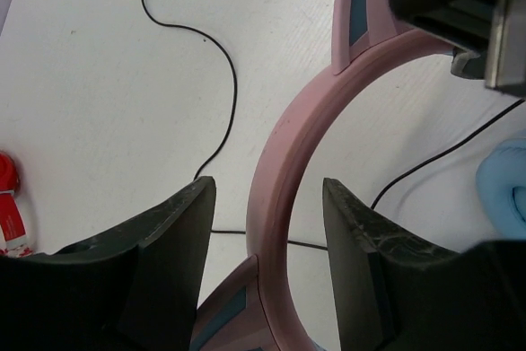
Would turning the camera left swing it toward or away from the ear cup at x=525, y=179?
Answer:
away from
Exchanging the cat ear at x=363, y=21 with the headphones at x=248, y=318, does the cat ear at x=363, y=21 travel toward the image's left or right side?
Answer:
left
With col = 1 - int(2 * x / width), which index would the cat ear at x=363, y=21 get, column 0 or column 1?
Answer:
column 0
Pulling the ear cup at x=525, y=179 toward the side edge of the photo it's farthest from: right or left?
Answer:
left
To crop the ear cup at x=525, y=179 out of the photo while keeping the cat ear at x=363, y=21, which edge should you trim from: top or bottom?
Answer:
bottom
